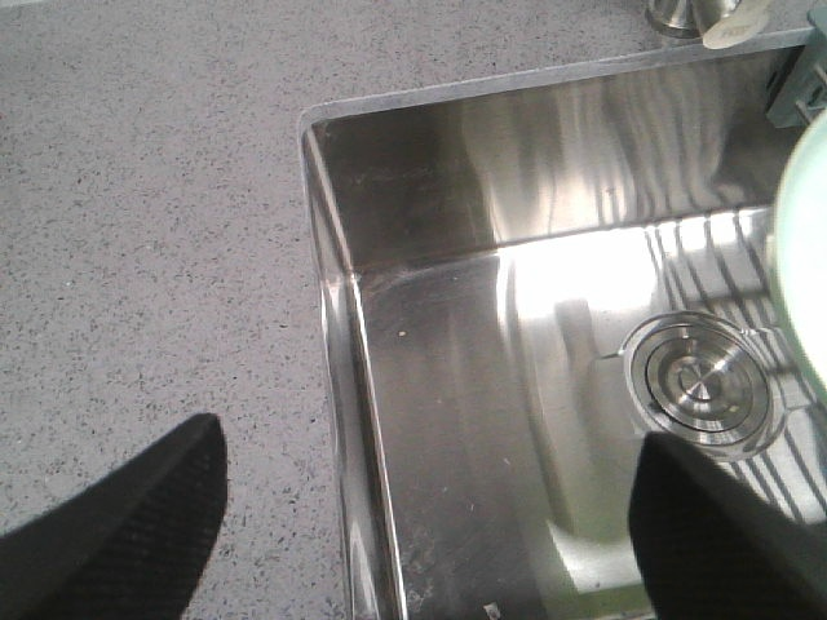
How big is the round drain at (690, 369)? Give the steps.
True size ≈ 11.5 cm
Opposite edges: (664, 317), (728, 445)
Apparent size = sqrt((728 - 664)^2 + (445 - 317)^2) = 143 px
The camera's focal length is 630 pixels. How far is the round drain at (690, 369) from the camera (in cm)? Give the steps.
Distance from the camera = focal length * true size / apparent size = 630 * 11.5 / 143 = 50.7 cm
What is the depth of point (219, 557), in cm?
28.9
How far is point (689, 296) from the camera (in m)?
0.566
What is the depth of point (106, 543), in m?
0.075
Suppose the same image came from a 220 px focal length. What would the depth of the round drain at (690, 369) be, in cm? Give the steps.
Distance from the camera = focal length * true size / apparent size = 220 * 11.5 / 143 = 17.7 cm
